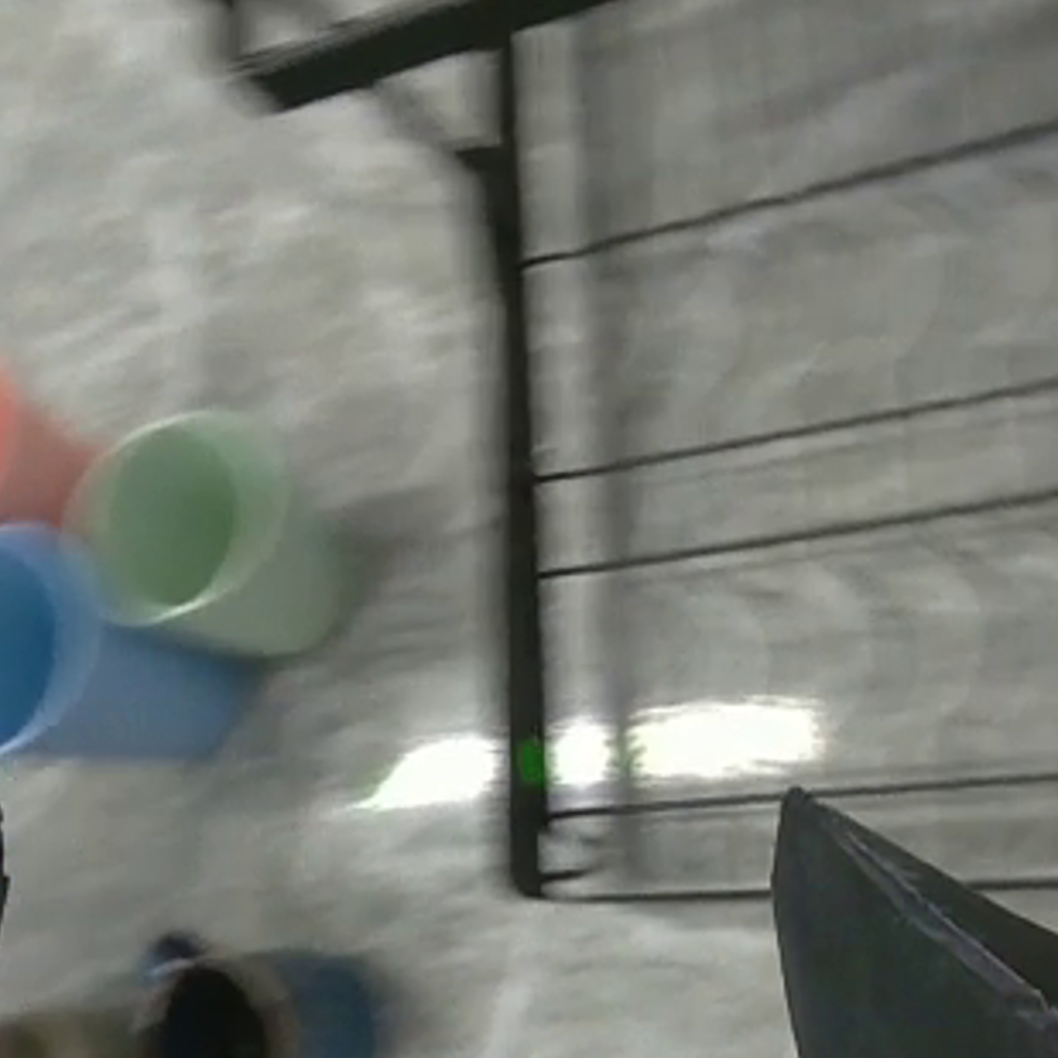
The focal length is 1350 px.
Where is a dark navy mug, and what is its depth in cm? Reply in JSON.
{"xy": [299, 1032], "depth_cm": 47.5}
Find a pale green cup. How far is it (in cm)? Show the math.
Position in the image: (162, 525)
Opposite edges: (150, 425), (265, 655)
Apparent size = sqrt((265 - 150)^2 + (655 - 425)^2) = 257 px
True size ≈ 9.7 cm
Distance = focal length * true size / apparent size = 1350 * 9.7 / 257 = 51.0 cm
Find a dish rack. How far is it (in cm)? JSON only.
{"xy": [991, 467], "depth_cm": 46.1}
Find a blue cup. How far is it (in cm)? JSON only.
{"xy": [15, 669], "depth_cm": 53.4}
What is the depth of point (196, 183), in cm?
66.2
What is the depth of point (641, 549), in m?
0.519
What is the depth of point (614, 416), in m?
0.534
